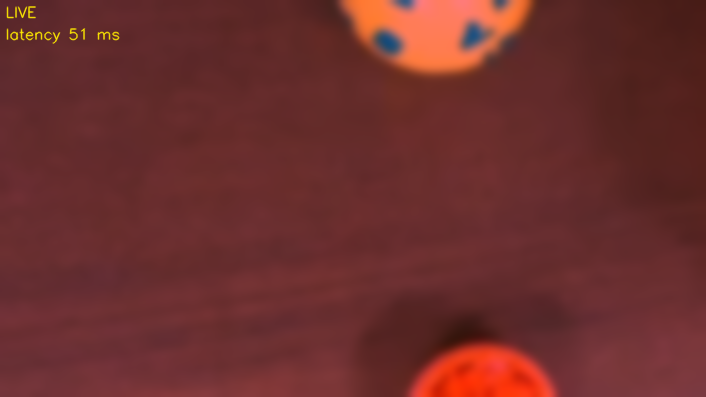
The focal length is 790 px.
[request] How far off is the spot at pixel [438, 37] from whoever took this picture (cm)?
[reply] 24.4 cm
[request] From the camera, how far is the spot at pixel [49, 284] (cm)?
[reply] 28.6 cm
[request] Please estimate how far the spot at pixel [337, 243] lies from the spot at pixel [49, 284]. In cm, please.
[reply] 9.9 cm
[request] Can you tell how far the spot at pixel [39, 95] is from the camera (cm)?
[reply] 29.4 cm
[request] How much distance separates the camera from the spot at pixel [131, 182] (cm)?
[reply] 28.9 cm
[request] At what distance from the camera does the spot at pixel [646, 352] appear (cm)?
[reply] 27.6 cm
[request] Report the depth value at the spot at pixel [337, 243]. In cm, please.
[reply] 28.5 cm
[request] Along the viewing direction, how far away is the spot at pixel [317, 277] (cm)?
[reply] 28.3 cm
